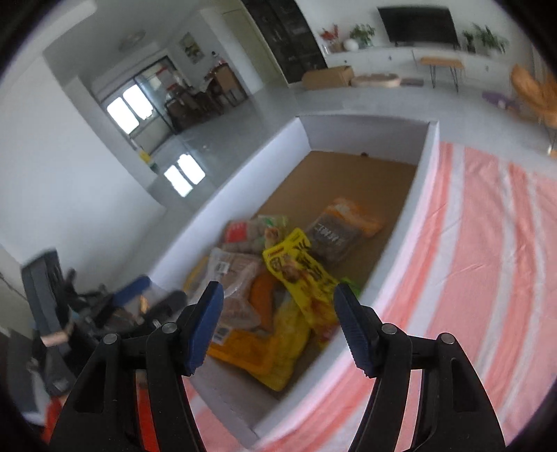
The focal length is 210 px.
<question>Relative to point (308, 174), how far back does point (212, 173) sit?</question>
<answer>161.3 cm.</answer>
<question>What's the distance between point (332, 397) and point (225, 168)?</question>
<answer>206.0 cm.</answer>
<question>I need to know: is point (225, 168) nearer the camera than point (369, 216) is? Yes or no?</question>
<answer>No.</answer>
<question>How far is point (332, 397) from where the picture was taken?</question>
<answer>19.1 cm.</answer>
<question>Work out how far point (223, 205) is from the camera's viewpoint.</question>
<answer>40.5 cm.</answer>
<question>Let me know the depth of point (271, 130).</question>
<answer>208.7 cm.</answer>
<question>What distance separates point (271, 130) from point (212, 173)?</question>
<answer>76.4 cm.</answer>
